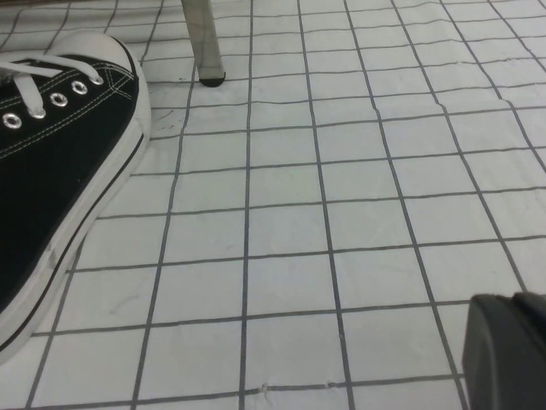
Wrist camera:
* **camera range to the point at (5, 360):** 25.6 cm
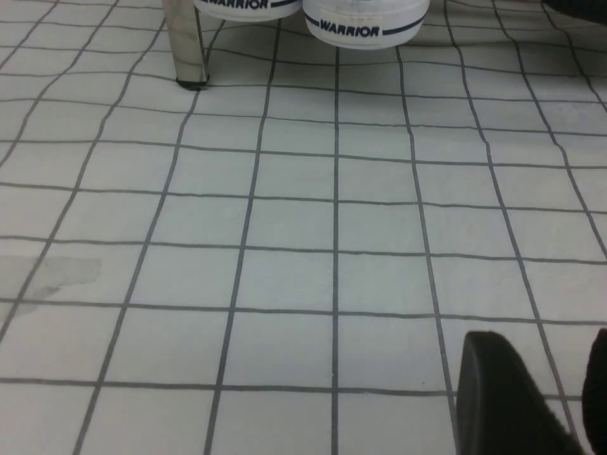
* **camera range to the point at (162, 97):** 44.0 cm
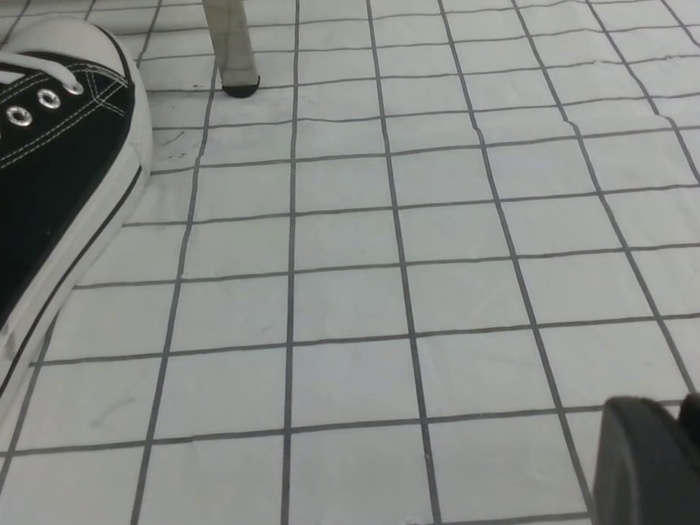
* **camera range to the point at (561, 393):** 26.3 cm
